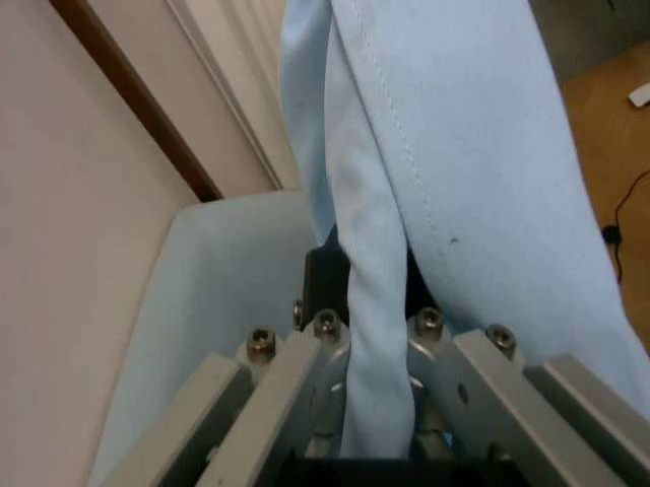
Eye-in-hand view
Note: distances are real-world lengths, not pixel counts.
**Question:** Based on this photo, what's the distance between the spot at pixel (262, 251) and the spot at pixel (267, 51)?
**Answer:** 22.0 inches

**Question:** Compute the norm of the vector from the spot at pixel (176, 295) to the spot at pixel (276, 244).
**Answer:** roughly 8.5 inches

**Question:** Between the spot at pixel (258, 245) and the spot at pixel (170, 269), what's the distance?
**Answer:** 7.1 inches

**Question:** Identify whichever of the spot at pixel (267, 51) and the spot at pixel (262, 251) lies farther from the camera.
**Answer:** Looks like the spot at pixel (267, 51).

**Question:** please estimate depth for the spot at pixel (176, 295)
**Answer:** The spot at pixel (176, 295) sits about 23.9 inches away.

**Question:** Work out how far the spot at pixel (276, 244) is from the camera's viewpoint.
**Answer:** About 28.3 inches.

**Question:** I'd like the distance from the camera to the spot at pixel (258, 245).
**Answer:** That's 28.2 inches.

